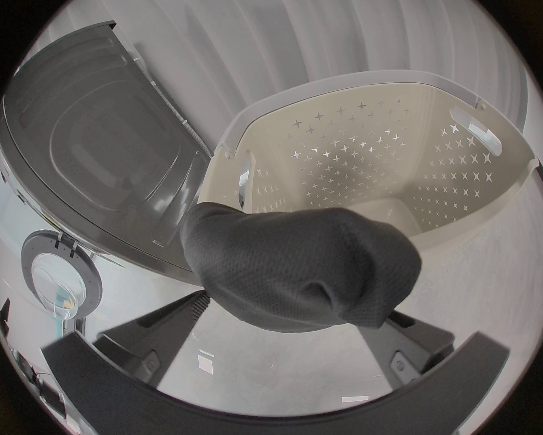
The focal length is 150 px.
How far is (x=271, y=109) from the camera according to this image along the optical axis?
203mm

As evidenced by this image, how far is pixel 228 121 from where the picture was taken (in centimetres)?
52.9

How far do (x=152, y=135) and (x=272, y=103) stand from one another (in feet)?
0.939

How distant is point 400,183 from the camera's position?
0.318m

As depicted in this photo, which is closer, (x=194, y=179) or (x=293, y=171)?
(x=293, y=171)

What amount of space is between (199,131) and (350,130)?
52.6 centimetres

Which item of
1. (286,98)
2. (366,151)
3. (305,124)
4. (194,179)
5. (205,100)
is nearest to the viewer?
(286,98)

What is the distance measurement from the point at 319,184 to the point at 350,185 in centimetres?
9.0

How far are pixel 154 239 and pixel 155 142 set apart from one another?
0.223 meters

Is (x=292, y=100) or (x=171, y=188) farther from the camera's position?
(x=171, y=188)

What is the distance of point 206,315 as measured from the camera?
0.414 meters

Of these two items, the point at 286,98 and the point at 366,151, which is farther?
the point at 366,151

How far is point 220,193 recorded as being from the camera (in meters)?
0.122

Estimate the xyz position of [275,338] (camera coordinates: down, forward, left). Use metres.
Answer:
(0.315, 0.310, -0.010)

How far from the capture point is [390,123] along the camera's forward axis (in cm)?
20.4

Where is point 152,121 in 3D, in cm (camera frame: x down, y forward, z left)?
(-23.1, 25.3, 28.9)

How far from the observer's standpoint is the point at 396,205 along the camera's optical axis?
1.177 ft

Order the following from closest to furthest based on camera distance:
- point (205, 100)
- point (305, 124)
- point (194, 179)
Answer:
point (305, 124) → point (194, 179) → point (205, 100)

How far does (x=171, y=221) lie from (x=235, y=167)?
23.9 centimetres

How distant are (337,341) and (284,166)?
0.411m

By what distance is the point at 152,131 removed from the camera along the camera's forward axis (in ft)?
0.835

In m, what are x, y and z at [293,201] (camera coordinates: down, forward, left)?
(-0.039, 0.363, -0.053)

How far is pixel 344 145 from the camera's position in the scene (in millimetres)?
258
